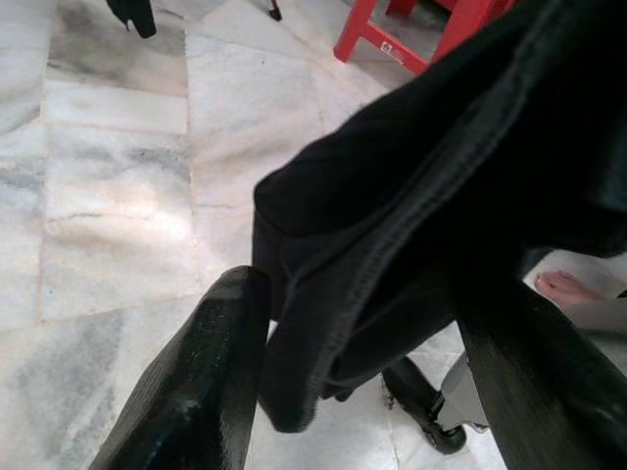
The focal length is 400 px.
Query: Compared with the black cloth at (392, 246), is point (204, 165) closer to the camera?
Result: Nope
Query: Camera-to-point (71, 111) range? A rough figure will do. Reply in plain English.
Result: That's 86 cm.
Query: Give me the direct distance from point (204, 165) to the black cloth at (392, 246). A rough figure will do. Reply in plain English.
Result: The distance is about 85 cm.
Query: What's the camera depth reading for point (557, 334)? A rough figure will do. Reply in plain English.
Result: 7 cm or so.
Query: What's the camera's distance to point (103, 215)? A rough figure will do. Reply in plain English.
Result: The depth is 77 cm.
